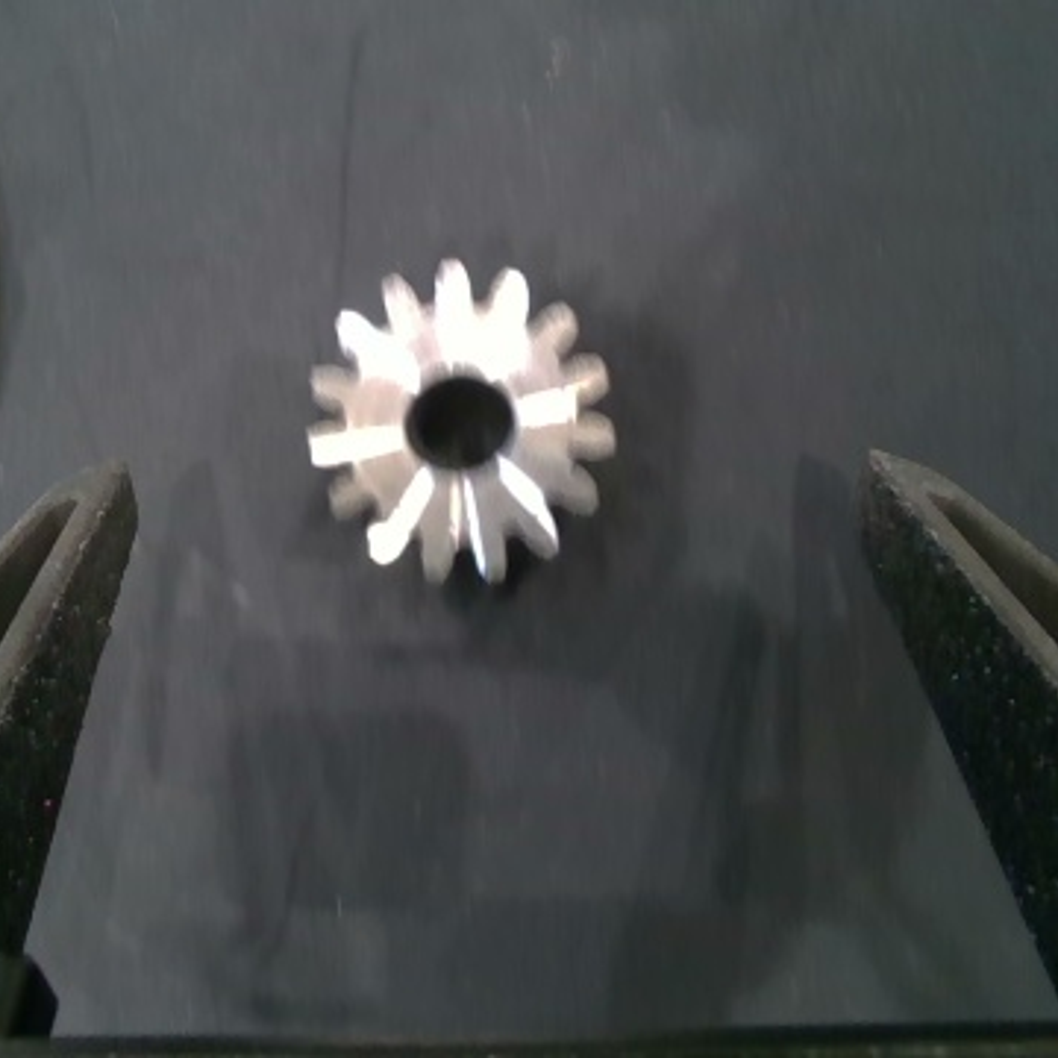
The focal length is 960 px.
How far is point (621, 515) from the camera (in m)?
0.156
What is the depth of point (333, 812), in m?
0.168
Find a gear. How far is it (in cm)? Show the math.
Location: (465, 436)
Edges: (461, 268), (461, 548)
Apparent size = 548 − 268 = 280 px
True size ≈ 3.9 cm
Depth = focal length × true size ÷ apparent size = 960 × 3.9 ÷ 280 = 13.4 cm
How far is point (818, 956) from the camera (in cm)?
16.3
